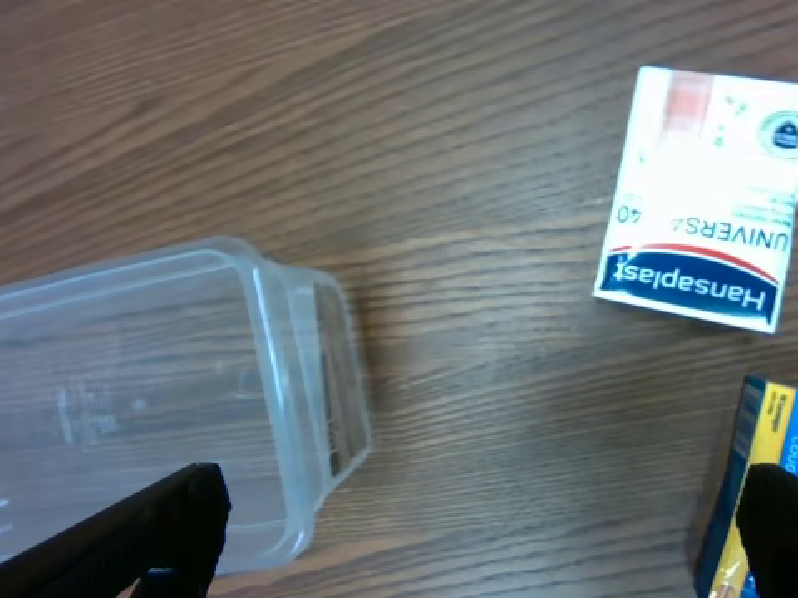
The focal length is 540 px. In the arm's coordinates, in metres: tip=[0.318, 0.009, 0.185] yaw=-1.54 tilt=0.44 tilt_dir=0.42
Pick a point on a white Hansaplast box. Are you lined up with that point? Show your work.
White Hansaplast box: at (714, 200)
Where the gripper would land: (541, 353)
Error right in the picture ≈ 0.075 m
Error up in the picture ≈ 0.074 m
Picture right, in the arm's axes = (cos(yaw), sin(yaw)) = (cos(-1.54), sin(-1.54)) = (0.031, -1.000)
Picture up, in the arm's axes = (-sin(yaw), cos(yaw)) = (1.000, 0.031)
Move = error right · picture right + error up · picture up = 0.075 · (0.031, -1.000) + 0.074 · (1.000, 0.031) = (0.076, -0.073) m
Goal = tip + move = (0.318, 0.009) + (0.076, -0.073) = (0.394, -0.064) m
Length of the move = √(0.076² + (-0.073)²) = 0.105 m
Lined up (within 0.02 m)? 0.105 ≥ 0.02, so no
